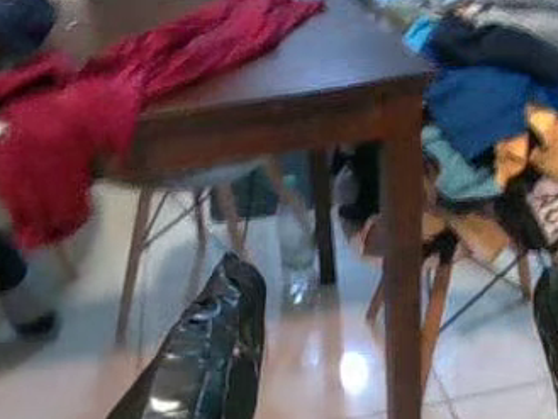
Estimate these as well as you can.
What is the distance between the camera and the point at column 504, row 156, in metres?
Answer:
0.843 m.
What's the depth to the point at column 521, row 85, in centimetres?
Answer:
83.7 cm.
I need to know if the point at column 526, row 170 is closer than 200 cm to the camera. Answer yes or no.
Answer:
Yes.
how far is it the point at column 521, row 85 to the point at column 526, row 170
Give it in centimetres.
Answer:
10.5 cm.
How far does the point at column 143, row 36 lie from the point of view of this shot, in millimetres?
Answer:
810 mm.
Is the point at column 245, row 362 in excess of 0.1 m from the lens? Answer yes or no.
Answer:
No.
